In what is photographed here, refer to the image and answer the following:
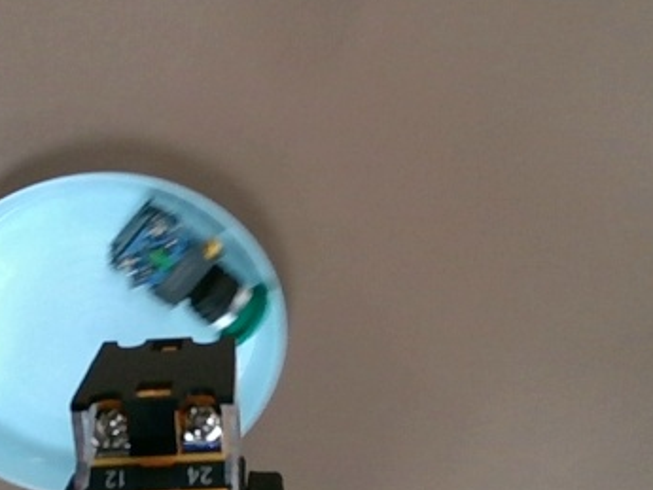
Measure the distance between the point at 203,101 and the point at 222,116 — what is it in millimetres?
12

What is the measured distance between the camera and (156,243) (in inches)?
13.22

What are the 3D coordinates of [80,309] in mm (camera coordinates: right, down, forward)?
(-126, 33, 363)

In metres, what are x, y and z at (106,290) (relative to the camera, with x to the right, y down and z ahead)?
(-0.112, 0.023, 0.363)

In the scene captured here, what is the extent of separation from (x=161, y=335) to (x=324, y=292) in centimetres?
9.1

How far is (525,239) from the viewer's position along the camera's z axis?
428 mm

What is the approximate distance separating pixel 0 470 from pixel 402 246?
0.806 feet

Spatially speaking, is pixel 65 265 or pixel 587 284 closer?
pixel 65 265

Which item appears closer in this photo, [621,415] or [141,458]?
[141,458]

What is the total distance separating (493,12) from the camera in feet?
1.220

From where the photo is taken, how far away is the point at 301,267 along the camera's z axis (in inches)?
15.51

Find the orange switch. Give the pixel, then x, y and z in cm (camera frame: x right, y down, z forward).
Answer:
(156, 436), at (-2.9, 3.3, 12.3)

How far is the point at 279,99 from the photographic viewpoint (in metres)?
0.356

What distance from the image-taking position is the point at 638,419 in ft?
1.661

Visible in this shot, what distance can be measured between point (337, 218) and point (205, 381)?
26.2 cm

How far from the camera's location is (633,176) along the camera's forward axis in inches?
17.04

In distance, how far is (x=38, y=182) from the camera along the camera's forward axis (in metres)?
0.336

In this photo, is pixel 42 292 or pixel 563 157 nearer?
pixel 42 292
